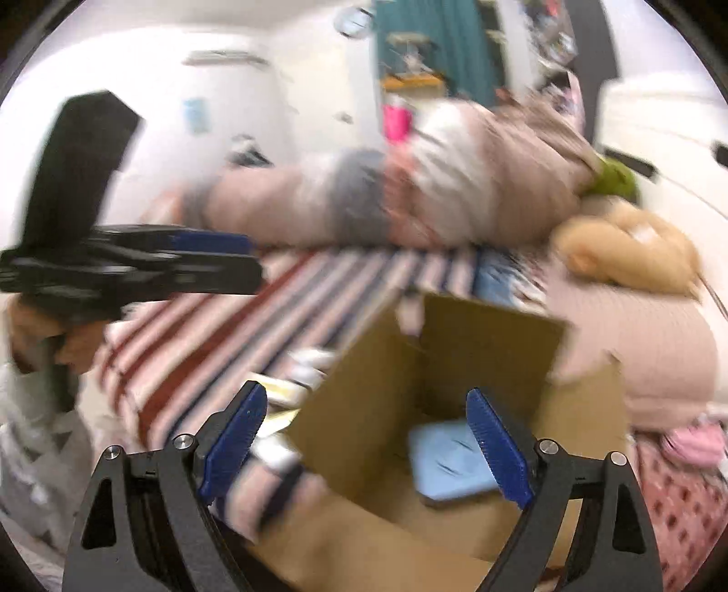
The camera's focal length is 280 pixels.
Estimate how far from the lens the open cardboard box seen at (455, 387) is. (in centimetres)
26.5 cm.
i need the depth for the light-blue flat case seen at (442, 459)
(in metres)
0.233 m.
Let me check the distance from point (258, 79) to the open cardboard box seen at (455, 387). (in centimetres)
367.3 cm.
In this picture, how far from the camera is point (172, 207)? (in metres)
0.737 m.
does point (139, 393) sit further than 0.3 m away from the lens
Yes.
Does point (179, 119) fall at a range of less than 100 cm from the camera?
No.
